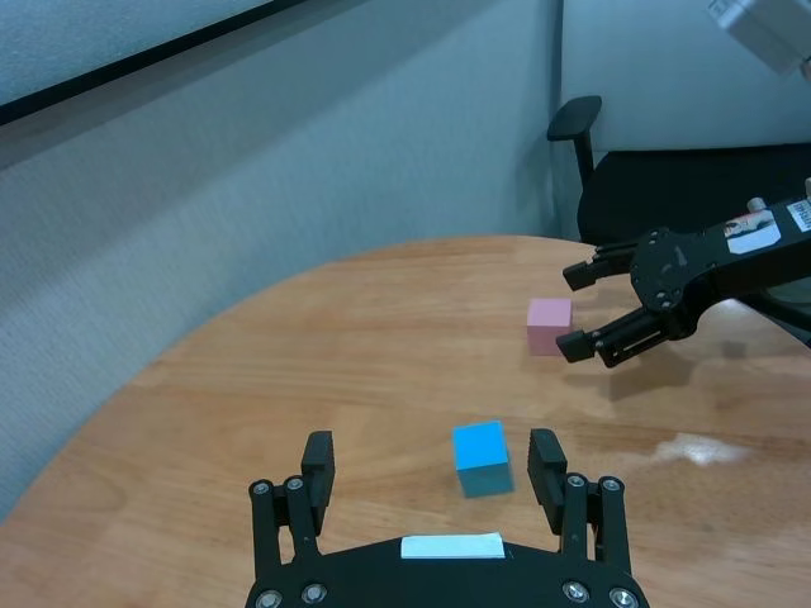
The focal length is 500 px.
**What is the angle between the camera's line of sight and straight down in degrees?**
54

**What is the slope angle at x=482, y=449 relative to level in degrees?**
1

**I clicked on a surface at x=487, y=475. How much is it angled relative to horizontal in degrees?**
89

